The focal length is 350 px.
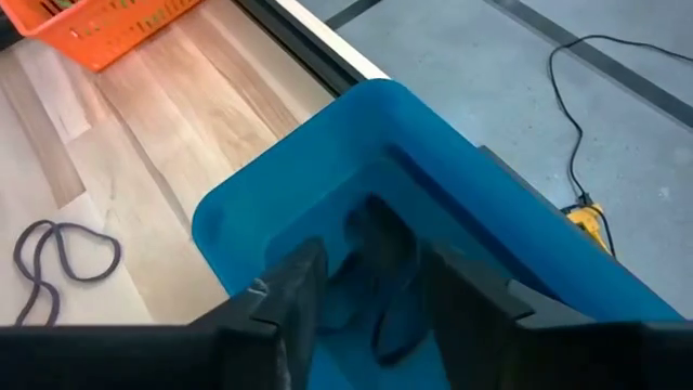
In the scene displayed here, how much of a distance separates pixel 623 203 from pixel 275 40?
1.166 metres

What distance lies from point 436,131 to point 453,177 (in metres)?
0.031

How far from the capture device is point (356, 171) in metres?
0.231

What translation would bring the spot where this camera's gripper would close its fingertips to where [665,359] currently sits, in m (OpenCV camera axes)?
(0.022, -0.001, -0.073)

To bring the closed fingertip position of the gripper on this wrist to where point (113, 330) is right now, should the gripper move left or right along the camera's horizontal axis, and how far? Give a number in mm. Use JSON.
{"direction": "left", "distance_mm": 33}

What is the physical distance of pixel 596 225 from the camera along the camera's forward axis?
100.6 centimetres

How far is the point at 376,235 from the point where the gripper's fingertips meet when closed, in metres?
0.102

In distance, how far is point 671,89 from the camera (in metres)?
1.171

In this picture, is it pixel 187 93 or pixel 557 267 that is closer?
pixel 557 267

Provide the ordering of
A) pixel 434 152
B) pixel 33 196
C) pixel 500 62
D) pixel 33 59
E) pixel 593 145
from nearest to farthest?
pixel 434 152
pixel 33 196
pixel 33 59
pixel 593 145
pixel 500 62

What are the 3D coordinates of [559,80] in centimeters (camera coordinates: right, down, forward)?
(75.6, -39.0, 123.2)

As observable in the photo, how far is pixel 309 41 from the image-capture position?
26.9 cm

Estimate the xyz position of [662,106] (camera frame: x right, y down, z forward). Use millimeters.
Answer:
(1046, -279, 1151)

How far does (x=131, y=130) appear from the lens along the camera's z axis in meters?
0.272

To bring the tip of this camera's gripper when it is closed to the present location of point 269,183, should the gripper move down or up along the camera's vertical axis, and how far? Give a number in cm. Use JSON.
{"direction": "up", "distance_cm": 2.3}

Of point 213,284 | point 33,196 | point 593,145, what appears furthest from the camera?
point 593,145

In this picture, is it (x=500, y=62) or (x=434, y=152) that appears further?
(x=500, y=62)

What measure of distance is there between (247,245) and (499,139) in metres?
1.134

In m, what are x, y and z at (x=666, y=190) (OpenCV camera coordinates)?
(0.958, -0.004, 1.039)

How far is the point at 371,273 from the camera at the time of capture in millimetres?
199

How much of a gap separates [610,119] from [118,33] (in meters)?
1.371

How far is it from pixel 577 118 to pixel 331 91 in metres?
1.205

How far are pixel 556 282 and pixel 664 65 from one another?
152.4 centimetres

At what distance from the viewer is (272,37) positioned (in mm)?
294

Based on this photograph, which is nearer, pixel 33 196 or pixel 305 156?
pixel 305 156

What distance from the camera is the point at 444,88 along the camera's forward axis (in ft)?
4.156

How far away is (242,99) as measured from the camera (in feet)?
0.895
